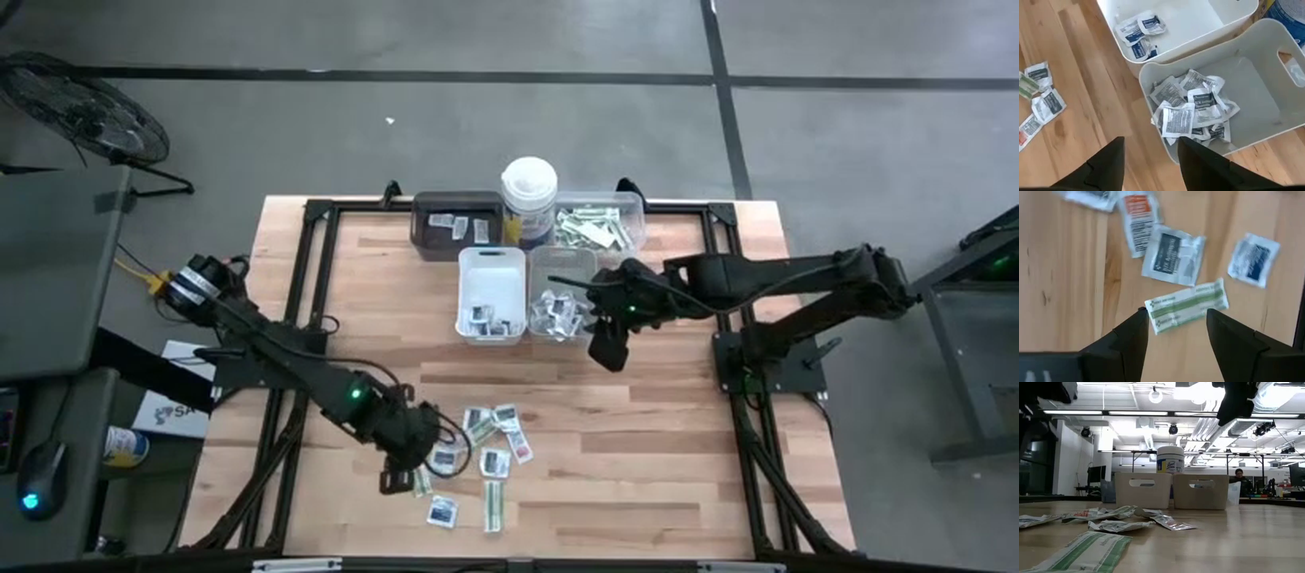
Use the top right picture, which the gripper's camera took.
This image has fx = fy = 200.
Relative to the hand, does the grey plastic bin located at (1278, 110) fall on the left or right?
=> right
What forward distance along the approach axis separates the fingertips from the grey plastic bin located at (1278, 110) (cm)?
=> 17.7
